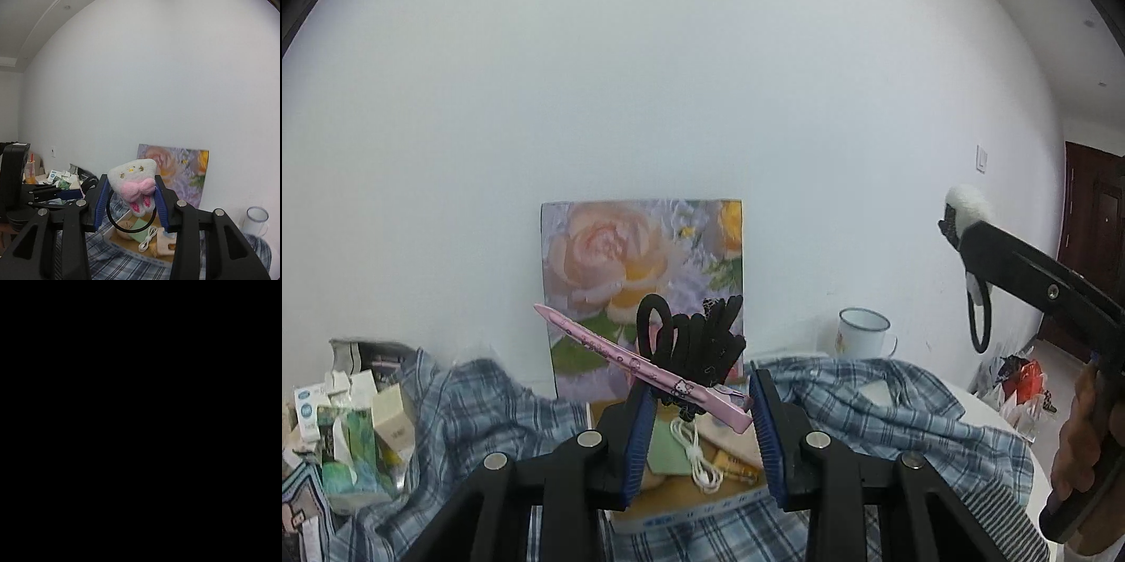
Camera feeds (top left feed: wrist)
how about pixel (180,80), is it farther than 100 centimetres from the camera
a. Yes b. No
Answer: b
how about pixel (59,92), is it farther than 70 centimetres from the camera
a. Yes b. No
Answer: a
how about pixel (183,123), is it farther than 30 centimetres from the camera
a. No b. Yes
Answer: b
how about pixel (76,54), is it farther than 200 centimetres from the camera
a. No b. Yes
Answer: a
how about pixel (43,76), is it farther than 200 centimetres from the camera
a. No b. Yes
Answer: a
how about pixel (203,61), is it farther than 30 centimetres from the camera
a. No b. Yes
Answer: b
